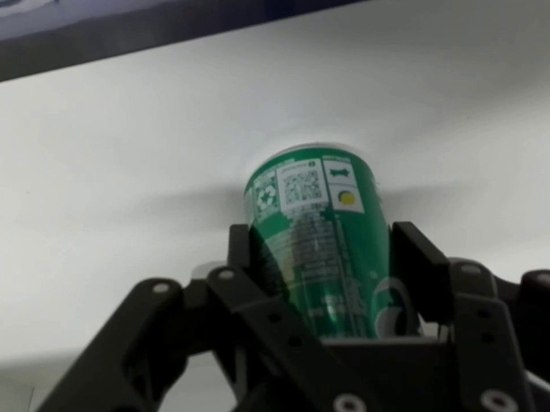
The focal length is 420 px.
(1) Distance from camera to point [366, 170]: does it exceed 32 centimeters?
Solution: no
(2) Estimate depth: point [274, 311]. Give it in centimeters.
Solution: 9.6 centimeters
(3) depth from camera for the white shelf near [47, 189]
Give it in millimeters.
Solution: 170 millimeters
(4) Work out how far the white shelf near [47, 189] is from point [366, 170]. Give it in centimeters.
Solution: 13.2 centimeters
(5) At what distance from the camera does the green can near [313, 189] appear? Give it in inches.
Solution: 6.0 inches
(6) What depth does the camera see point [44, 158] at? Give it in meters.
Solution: 0.156 meters
